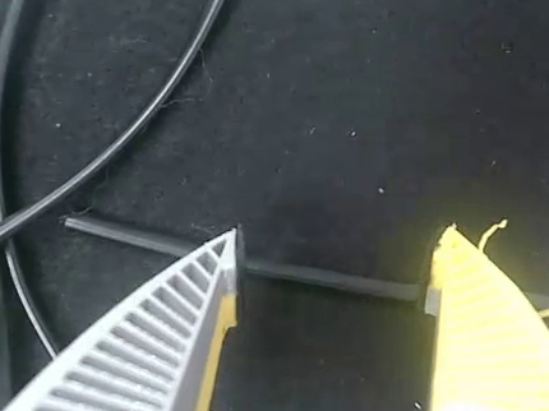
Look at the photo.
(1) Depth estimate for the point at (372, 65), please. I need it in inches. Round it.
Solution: About 6 inches.
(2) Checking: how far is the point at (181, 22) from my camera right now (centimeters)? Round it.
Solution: About 15 centimeters.
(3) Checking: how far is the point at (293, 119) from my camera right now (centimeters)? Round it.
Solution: 15 centimeters from the camera.
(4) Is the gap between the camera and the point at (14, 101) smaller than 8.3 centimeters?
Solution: no
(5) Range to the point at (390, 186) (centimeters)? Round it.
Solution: Its depth is about 16 centimeters.
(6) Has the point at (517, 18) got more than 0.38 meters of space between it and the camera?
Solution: no
